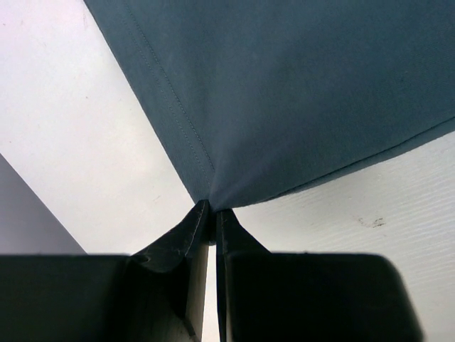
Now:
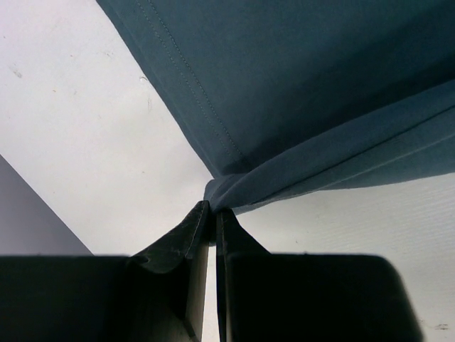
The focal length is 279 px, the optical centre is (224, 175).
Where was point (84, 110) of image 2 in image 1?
[30, 38]
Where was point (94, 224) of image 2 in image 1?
[47, 172]
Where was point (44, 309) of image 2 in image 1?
on the gripper
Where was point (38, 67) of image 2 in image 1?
out of view
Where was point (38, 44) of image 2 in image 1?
out of view
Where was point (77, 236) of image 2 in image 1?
[34, 191]
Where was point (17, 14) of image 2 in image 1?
out of view
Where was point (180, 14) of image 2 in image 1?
out of view
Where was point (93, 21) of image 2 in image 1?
out of view
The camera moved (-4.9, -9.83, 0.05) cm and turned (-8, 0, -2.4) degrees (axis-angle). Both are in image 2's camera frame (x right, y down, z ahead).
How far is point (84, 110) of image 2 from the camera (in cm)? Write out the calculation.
Same point in image 1: (30, 38)
Lens distortion: small
Without the rotation = (30, 38) rotated by (8, 0, 2.4) degrees = (20, -23)
Disparity in y = -23 - 110 = -133 px
Pixels from centre = -23 - 175 = -198 px
Depth = (focal length * move down - pixels from centre * move ahead) / disparity = (279 * (-9.83) - (-198) * 0.05) / (-133) = (-2742.57 - (-9.9)) / (-133) = -2732.67 / (-133) = 20.5 cm
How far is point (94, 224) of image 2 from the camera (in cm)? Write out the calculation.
Same point in image 1: (47, 172)
Lens distortion: small
Without the rotation = (47, 172) rotated by (8, 0, 2.4) degrees = (46, 125)
Disparity in y = 125 - 224 = -99 px
Pixels from centre = 125 - 175 = -50 px
Depth = (focal length * move down - pixels from centre * move ahead) / disparity = (279 * (-9.83) - (-50) * 0.05) / (-99) = (-2742.57 - (-2.5)) / (-99) = -2740.07 / (-99) = 27.7 cm
